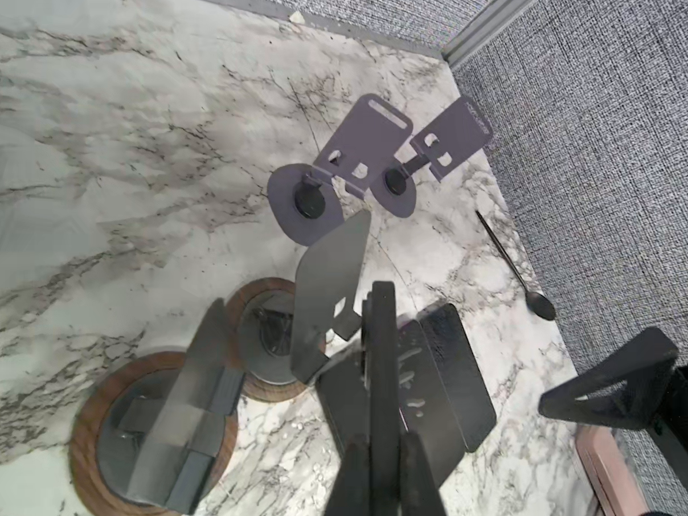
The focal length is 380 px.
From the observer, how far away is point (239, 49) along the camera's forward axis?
393 mm

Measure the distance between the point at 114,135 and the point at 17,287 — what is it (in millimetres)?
116

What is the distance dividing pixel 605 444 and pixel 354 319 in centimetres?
51.9

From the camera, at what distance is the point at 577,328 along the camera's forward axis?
0.684 m

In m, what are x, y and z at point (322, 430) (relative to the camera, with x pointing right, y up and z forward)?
(-0.016, -0.133, 0.327)

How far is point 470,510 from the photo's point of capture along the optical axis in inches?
15.66

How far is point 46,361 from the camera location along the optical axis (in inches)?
9.45

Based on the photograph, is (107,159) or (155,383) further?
(107,159)

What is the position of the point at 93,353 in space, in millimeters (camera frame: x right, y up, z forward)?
(-152, -54, 254)

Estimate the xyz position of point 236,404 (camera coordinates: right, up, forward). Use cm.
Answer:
(-6.0, -7.8, 22.9)

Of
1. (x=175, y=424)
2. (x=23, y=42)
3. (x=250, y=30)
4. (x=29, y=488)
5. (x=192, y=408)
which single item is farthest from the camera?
(x=250, y=30)

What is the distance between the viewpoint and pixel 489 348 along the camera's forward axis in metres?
0.500

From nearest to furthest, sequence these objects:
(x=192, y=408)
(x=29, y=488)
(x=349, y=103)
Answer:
(x=192, y=408) < (x=29, y=488) < (x=349, y=103)

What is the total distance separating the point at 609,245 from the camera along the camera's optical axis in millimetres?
617

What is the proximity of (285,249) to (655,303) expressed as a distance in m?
0.615

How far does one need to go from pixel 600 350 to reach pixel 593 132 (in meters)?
0.363

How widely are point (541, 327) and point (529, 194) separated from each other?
23.9 cm

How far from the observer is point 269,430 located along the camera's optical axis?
0.992 ft

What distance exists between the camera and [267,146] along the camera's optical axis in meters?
0.379

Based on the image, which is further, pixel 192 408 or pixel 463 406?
pixel 463 406

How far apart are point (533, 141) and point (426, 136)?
350 mm

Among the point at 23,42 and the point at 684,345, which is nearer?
the point at 23,42

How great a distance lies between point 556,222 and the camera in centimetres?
67.0
